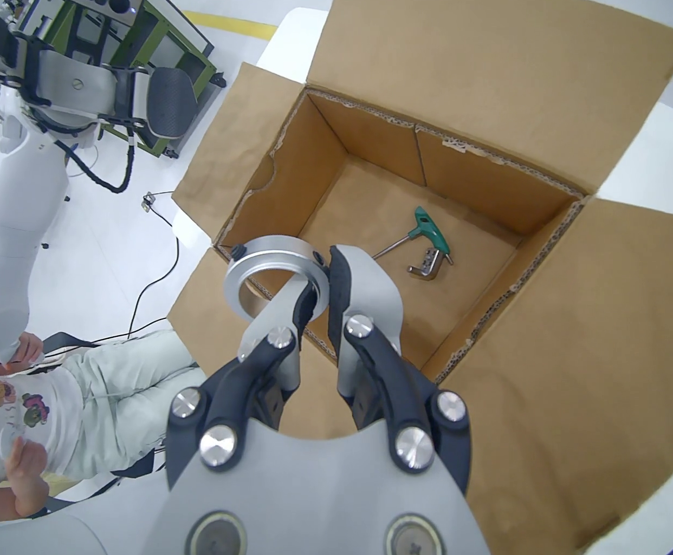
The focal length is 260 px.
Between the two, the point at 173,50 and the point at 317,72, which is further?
the point at 173,50

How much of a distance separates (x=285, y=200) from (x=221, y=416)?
1.141 ft

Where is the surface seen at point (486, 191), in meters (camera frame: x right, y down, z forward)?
(0.158, -0.091, 0.268)

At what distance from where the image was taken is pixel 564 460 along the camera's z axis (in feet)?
0.534

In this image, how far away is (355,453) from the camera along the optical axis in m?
0.057

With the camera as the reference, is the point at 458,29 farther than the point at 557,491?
Yes

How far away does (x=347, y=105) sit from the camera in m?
0.267

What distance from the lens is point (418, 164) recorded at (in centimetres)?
31.0

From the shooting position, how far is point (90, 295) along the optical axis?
1.767m

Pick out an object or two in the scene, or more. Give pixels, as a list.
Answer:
- metal ring (270, 248)

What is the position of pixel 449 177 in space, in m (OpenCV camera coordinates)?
(0.131, -0.116, 0.295)

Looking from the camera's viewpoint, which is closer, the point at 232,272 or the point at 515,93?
the point at 232,272

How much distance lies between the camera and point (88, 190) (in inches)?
79.65

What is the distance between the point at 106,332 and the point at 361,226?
2.055m

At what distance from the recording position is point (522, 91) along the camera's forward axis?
18.1cm

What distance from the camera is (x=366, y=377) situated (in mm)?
79

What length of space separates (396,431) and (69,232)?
3142 millimetres

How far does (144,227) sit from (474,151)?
197.3 centimetres
